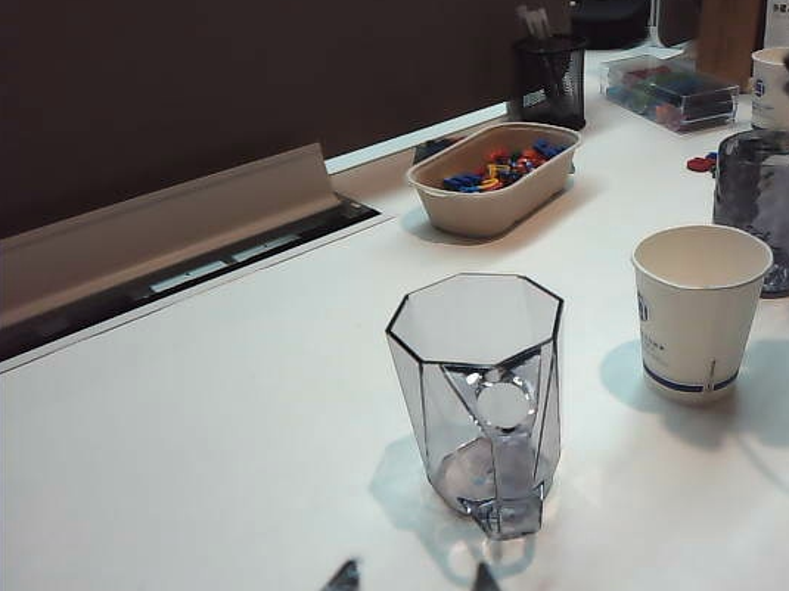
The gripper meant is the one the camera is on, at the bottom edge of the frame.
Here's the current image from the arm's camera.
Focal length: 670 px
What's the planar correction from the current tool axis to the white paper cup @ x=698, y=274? right 136 mm, down 90 mm
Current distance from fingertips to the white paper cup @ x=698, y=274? approx. 341 mm
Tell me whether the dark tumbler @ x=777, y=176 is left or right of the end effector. right
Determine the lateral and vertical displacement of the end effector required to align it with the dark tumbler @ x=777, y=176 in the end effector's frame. right 194 mm, down 46 mm
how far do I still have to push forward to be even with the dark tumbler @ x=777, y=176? approx. 354 mm
